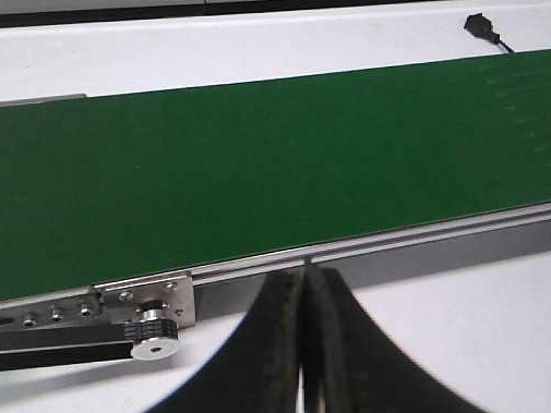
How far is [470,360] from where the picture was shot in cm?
35.5

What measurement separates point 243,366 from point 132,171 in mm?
286

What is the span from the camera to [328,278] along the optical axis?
0.376ft

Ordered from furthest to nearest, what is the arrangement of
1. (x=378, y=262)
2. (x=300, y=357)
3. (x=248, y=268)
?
(x=378, y=262) > (x=248, y=268) > (x=300, y=357)

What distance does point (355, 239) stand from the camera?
32.8 cm

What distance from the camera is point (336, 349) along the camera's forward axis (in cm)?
8.5

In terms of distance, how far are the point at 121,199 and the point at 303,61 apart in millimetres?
266

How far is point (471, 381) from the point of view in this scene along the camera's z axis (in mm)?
347

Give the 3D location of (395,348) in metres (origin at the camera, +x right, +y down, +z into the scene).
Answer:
(0.019, 0.022, 0.084)

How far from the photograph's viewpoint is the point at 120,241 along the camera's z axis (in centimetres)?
31.7

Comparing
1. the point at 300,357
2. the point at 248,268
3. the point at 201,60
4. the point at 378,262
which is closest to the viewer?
the point at 300,357

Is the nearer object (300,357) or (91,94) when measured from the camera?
(300,357)

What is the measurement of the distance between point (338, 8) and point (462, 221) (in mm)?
334

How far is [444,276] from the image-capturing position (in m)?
0.391

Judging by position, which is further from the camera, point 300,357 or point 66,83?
point 66,83

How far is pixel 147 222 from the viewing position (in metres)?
0.325

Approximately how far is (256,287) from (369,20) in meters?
0.341

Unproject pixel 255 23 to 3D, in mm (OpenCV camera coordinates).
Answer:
(-21, -192, 554)

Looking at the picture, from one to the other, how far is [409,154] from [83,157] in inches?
8.58

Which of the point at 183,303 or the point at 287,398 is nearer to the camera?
the point at 287,398

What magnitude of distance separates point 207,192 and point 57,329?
0.373 feet

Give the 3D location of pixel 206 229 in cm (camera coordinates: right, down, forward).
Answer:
(-4.1, 1.4, 32.5)

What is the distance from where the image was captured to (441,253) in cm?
39.6
